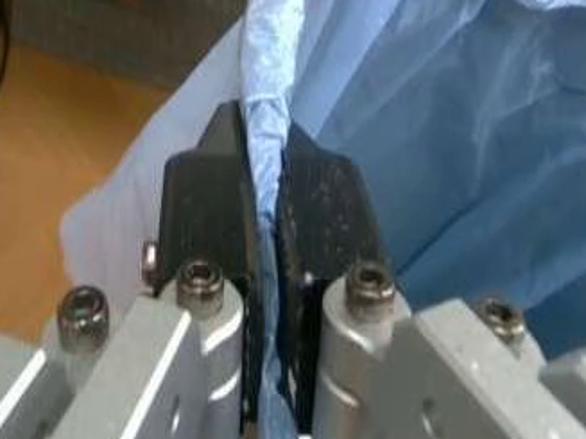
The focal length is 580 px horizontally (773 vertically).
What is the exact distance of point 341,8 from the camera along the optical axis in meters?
0.153

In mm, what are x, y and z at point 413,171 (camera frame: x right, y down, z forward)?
(44, -14, 228)

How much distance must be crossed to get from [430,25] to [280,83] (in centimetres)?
9.3

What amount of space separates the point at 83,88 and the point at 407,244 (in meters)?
0.925

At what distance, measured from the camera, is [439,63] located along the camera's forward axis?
198 millimetres

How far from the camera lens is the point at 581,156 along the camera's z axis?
0.220 metres

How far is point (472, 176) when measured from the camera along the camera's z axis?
0.231m

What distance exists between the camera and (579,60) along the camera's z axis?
20.2cm

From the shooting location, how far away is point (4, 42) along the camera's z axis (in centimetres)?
99.2

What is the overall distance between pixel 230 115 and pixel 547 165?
5.93 inches

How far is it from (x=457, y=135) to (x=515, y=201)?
0.034 metres

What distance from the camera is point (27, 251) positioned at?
2.870 ft

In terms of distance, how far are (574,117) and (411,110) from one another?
5.5cm

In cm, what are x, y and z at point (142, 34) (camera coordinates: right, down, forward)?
(-28.2, -25.9, 103.8)

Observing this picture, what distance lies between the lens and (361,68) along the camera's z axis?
7.25 inches

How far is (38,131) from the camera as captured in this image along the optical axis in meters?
0.962

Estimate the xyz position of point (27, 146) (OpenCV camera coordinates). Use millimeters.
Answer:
(-459, -93, 940)
